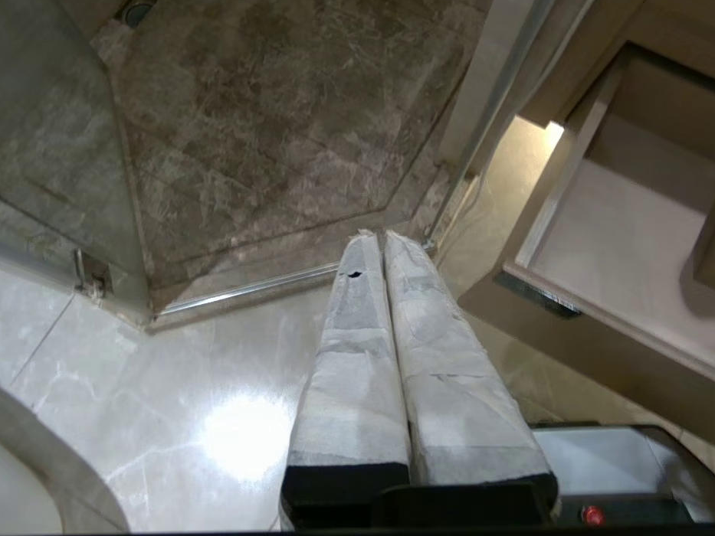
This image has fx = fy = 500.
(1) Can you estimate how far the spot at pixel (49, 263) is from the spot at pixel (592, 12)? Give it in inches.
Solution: approximately 27.3in
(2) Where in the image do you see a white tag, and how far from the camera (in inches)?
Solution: I'd need a view that shows the white tag, and this one doesn't.
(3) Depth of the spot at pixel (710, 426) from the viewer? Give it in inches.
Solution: approximately 25.1in
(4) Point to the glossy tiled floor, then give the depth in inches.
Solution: (191, 419), 33.0in
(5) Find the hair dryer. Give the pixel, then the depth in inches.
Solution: I can't spot any hair dryer.
